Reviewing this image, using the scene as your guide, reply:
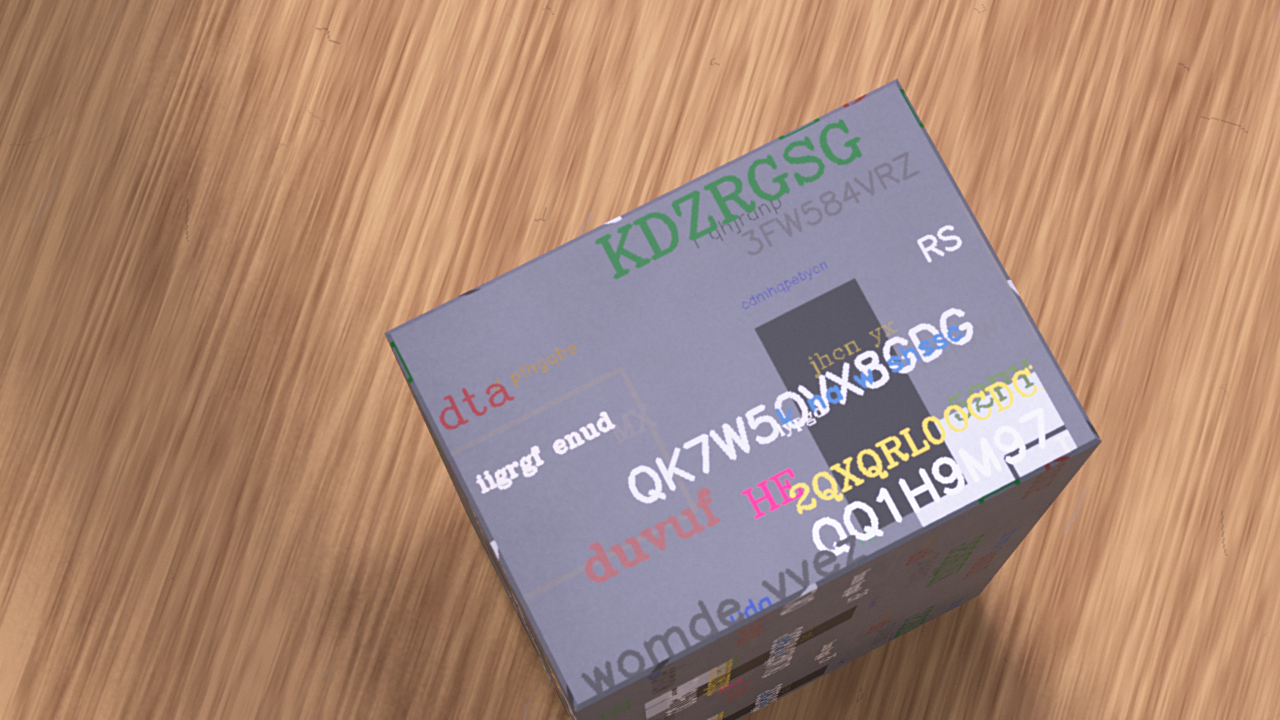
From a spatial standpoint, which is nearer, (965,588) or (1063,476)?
(1063,476)

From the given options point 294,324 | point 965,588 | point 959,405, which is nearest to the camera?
point 959,405

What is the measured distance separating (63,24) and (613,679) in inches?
10.74

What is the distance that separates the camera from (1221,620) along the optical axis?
22.42 inches

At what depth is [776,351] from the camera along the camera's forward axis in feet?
1.341

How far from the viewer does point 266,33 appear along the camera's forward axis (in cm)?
60.3

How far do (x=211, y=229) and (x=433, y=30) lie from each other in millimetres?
68

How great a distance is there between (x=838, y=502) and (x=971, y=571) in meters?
0.110

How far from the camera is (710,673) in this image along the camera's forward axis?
0.443 metres

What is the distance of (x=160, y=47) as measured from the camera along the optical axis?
60.2 centimetres

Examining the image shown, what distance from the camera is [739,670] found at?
463 mm

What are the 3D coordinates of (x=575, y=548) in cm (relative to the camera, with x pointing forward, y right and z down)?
(40.2, -1.0, 2.9)

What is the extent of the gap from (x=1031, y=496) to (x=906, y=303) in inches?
1.71

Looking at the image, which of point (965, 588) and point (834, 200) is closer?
point (834, 200)

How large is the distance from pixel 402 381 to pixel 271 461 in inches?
1.32

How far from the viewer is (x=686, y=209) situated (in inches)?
16.30

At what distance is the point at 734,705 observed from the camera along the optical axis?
526 millimetres

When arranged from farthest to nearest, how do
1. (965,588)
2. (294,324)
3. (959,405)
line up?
(294,324), (965,588), (959,405)

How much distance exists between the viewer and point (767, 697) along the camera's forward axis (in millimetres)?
547

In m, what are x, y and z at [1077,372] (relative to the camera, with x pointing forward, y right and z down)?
(0.582, 0.096, 0.003)

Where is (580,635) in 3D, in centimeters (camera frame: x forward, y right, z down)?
(39.9, -0.9, 4.2)

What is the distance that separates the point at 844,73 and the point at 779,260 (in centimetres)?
19.5

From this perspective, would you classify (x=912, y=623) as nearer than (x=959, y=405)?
No
